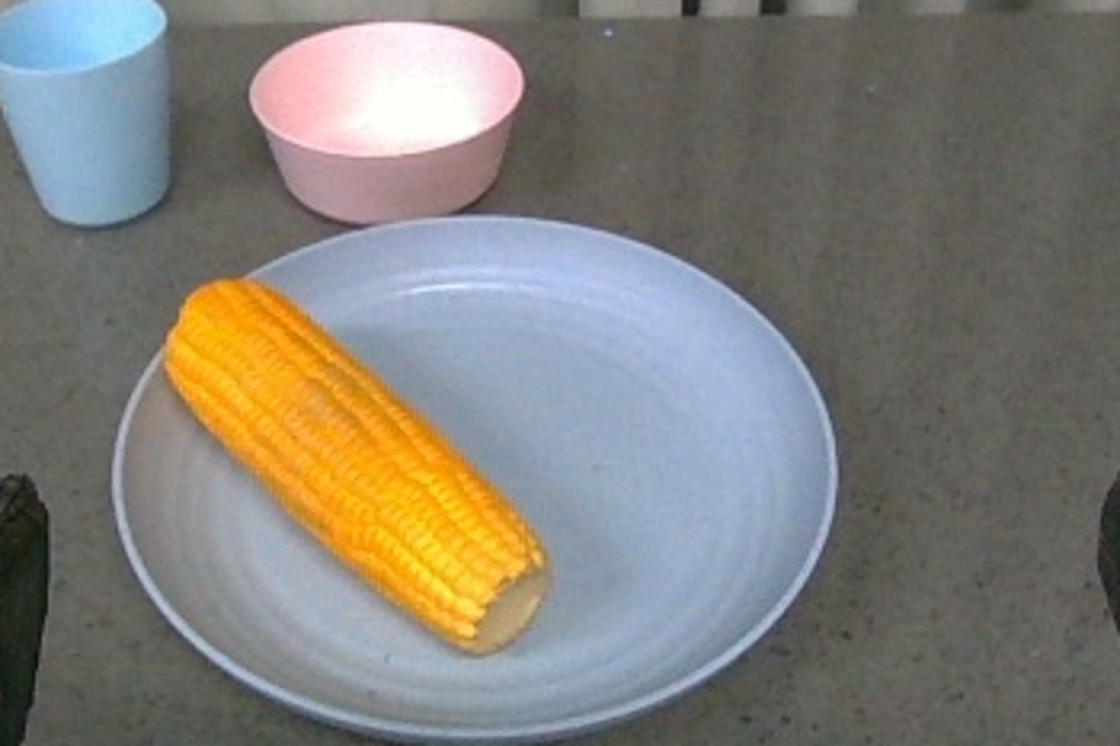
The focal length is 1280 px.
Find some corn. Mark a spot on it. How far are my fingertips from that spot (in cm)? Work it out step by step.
Where the fingertips would meet: at (565, 506), depth: about 10.0 cm
Corn: at (353, 462), depth: about 37.0 cm
Forward = object depth - fingertip depth = 37.0 - 10.0 = 27.0 cm
Right of the fingertips: about -4.0 cm
Down from the fingertips: about 4.8 cm
Total distance = sqrt(forward^2 + right^2 + down^2) = sqrt(27.0^2 + (-4.0)^2 + 4.8^2) = 27.7 cm
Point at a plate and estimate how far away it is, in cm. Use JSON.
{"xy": [616, 389], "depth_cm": 45.6}
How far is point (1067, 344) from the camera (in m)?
0.485
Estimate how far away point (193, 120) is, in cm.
64.2
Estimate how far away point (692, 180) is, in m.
0.585
